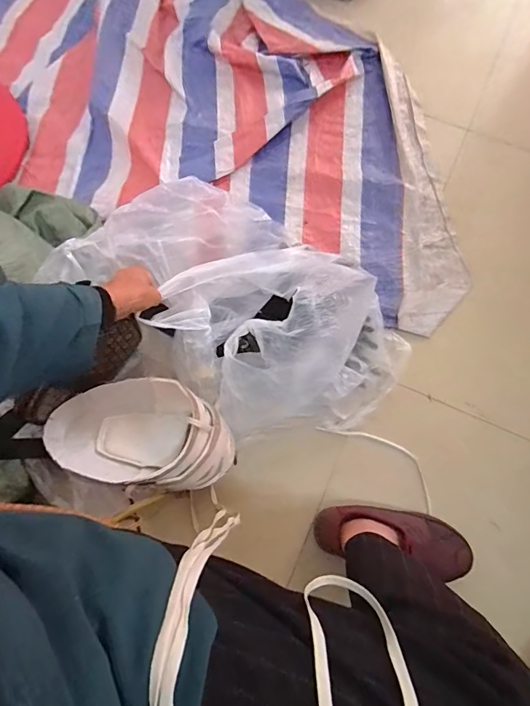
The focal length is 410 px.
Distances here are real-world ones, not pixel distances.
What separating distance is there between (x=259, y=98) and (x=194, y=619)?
97.6 centimetres

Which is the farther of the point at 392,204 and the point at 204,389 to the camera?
the point at 392,204

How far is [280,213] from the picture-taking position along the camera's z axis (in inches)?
33.82

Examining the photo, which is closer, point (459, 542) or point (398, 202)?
point (459, 542)

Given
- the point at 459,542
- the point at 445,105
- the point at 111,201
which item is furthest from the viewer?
the point at 445,105

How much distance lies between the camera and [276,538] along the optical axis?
67.1cm

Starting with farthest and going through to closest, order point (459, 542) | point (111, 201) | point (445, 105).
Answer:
point (445, 105), point (111, 201), point (459, 542)

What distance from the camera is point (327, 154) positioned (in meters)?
0.886

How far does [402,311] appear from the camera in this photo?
77.8 centimetres

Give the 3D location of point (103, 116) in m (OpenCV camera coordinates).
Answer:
(-0.351, -0.516, 0.899)

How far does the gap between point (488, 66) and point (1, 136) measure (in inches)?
44.30

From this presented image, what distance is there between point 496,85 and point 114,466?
44.67 inches

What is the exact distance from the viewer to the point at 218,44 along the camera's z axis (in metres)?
0.932

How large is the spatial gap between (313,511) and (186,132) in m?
0.812

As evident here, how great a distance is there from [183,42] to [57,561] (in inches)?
42.90

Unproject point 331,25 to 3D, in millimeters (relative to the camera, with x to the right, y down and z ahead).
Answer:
(156, -770, 968)

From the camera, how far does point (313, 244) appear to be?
829 millimetres

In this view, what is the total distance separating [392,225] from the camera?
2.750 ft

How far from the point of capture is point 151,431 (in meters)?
0.672

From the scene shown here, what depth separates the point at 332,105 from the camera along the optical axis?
92.5 cm

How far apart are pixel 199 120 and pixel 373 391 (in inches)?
27.15

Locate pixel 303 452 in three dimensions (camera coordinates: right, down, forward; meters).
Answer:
(0.069, 0.176, 0.729)

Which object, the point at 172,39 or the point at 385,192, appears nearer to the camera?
the point at 385,192
